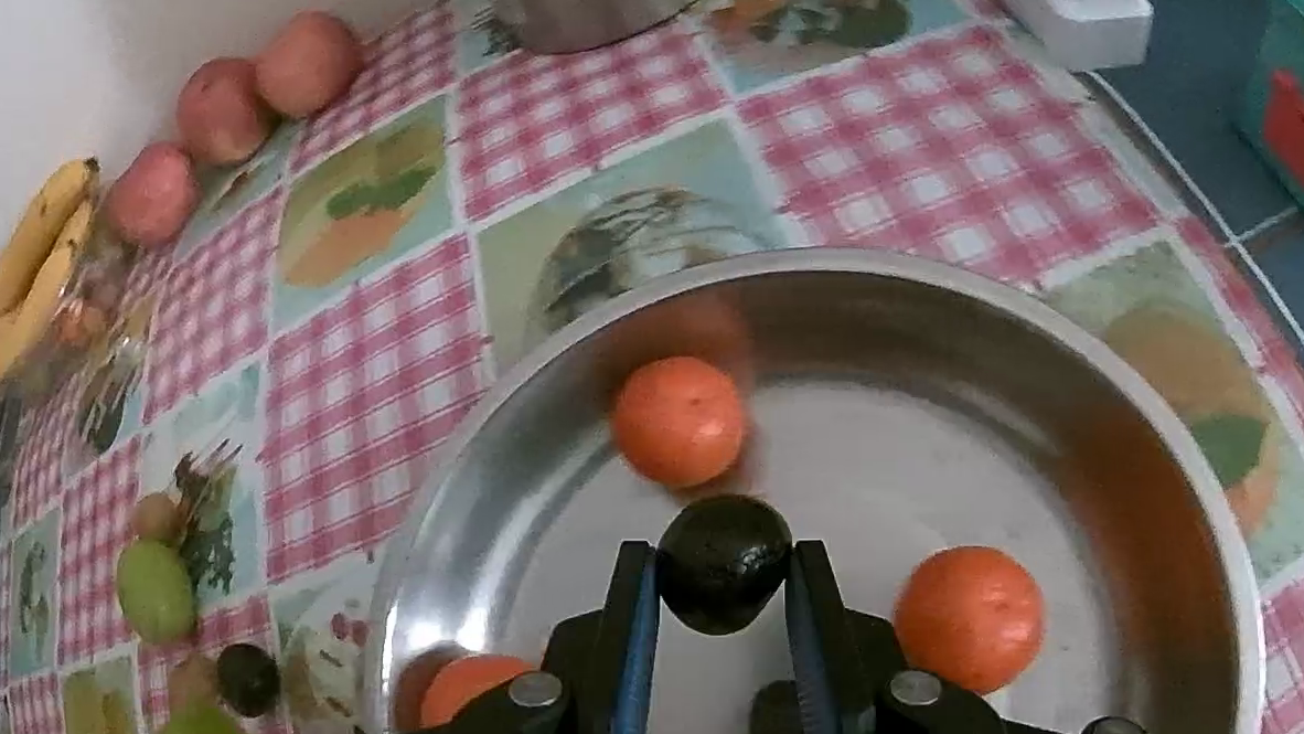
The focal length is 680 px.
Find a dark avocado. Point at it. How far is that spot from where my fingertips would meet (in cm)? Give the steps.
Where the fingertips would meet: pixel (719, 574), depth ≈ 12.9 cm
Dark avocado: pixel (726, 563), depth ≈ 11.1 cm
Forward = object depth − fingertip depth = 11.1 − 12.9 = -1.8 cm
Right of the fingertips ≈ 0.1 cm
Down from the fingertips ≈ -0.7 cm
Distance = √(forward² + right² + down²) = √((-1.8)² + 0.1² + (-0.7)²) = 1.9 cm
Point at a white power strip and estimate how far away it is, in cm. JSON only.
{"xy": [1100, 29], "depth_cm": 21.3}
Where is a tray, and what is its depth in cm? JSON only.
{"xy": [939, 425], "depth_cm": 18.3}
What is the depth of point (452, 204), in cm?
27.8
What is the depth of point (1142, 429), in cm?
14.2
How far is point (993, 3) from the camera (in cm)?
25.6
